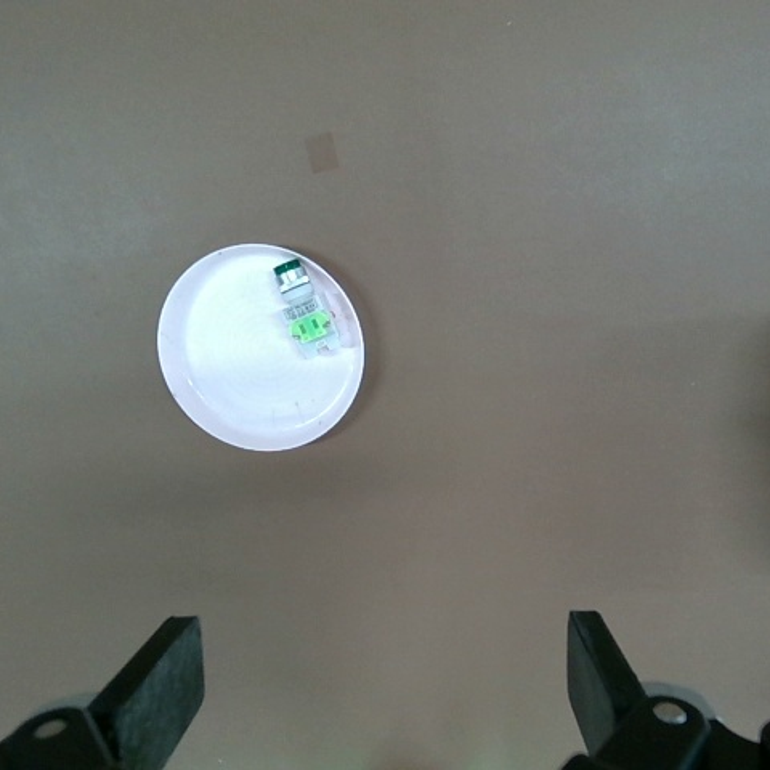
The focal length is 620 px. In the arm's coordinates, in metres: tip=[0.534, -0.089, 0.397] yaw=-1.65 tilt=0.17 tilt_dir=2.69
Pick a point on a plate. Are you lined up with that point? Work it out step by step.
Plate: pixel (239, 377)
Going straight down, the gripper lands at: (443, 352)
Offset right in the picture: about -0.188 m
Offset up in the picture: about -0.021 m
Picture right, in the arm's axes = (cos(yaw), sin(yaw)) = (cos(-1.65), sin(-1.65)) = (-0.079, -0.997)
Picture up, in the arm's axes = (-sin(yaw), cos(yaw)) = (0.997, -0.079)
Move = offset right * picture right + offset up * picture up = -0.188 * (-0.079, -0.997) + (-0.021) * (0.997, -0.079) = (-0.006, 0.189) m
Target = tip + move = (0.534, -0.089) + (-0.006, 0.189) = (0.528, 0.100) m
Length of the move = sqrt((-0.006)^2 + 0.189^2) = 0.189 m
Lined up (within 0.02 m)? 0.189 >= 0.02, so no
